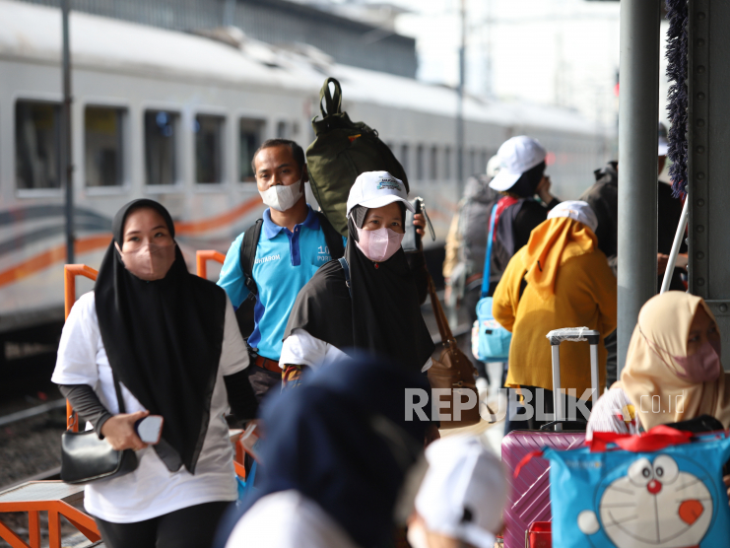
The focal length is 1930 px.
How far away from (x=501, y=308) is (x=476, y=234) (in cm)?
670

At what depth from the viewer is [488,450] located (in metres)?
3.55

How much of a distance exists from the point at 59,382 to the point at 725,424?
1917mm

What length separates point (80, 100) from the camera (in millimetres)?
19493

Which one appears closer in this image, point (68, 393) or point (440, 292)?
point (68, 393)

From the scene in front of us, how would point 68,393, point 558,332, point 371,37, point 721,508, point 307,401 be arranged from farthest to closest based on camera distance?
point 371,37
point 558,332
point 68,393
point 721,508
point 307,401

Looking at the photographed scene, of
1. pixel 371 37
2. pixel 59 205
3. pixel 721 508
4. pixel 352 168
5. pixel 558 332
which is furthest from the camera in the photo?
pixel 371 37

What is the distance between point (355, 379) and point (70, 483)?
268 centimetres

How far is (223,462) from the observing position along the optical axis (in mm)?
5985

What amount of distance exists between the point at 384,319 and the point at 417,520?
10.7ft

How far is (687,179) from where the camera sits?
8.13 meters

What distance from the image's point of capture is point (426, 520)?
344 centimetres

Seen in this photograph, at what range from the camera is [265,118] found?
2518cm

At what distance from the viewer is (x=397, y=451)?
127 inches

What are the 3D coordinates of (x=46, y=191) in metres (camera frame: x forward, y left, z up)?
(19.07, 3.15, 0.81)

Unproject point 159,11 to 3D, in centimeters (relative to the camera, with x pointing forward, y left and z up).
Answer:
(3269, 349, 445)

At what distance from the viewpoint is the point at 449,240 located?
1909 cm

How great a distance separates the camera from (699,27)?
7.68m

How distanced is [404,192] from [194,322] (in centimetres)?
169

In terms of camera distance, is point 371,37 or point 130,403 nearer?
point 130,403

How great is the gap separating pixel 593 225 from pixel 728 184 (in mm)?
1550

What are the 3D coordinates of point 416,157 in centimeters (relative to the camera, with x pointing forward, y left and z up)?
(3473, -92, 210)

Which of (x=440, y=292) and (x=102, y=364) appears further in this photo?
(x=440, y=292)
